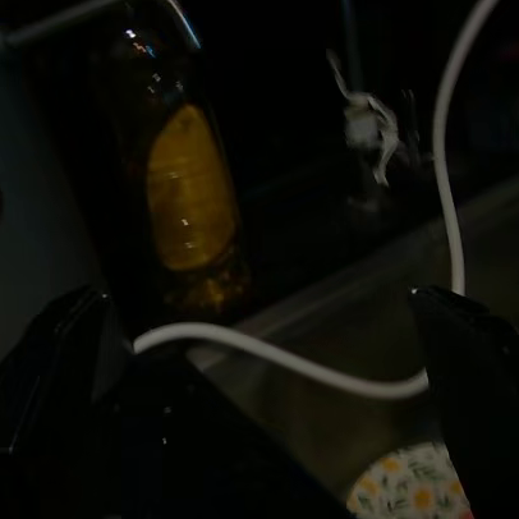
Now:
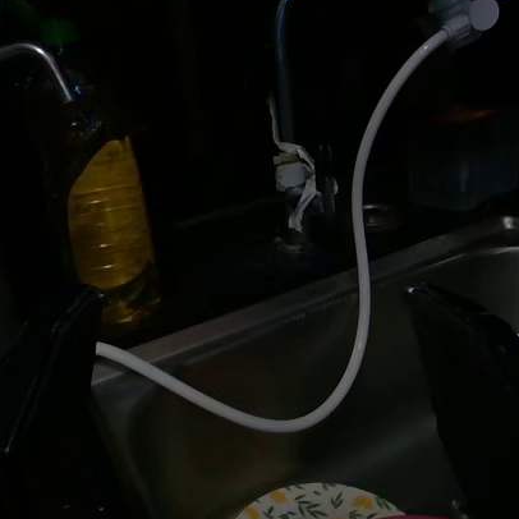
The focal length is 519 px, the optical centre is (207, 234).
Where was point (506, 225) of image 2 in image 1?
out of view
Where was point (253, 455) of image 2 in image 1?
[364, 424]
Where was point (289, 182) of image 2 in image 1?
[361, 135]
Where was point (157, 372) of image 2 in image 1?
[267, 347]
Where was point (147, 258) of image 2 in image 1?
[231, 231]
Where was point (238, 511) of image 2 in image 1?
[353, 485]
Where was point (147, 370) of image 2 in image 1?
[255, 346]
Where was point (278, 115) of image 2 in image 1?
[344, 66]
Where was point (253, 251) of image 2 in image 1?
[326, 214]
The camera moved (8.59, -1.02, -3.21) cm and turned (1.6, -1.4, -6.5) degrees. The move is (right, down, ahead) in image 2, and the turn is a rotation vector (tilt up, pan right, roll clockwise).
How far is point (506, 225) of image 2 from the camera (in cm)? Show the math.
Same point in image 1: out of view, so can't triangulate
Depth by eye ≈ 59.6 cm
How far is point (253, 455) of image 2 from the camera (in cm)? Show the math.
Same point in image 1: (364, 424)
Lens distortion: small
Without the rotation = (364, 424) rotated by (-1.6, 1.4, 6.5) degrees = (356, 460)
Shift in x = 356 − 253 = 103 px
Pixels from centre = 356 − 207 = 149 px
Depth = (focal length × move right − pixels from centre × move ahead) ÷ shift = (519 × 8.59 − 149 × (-3.21)) ÷ 103 = (4458.21 − (-478.29)) ÷ 103 = 4936.5 ÷ 103 = 47.9 cm
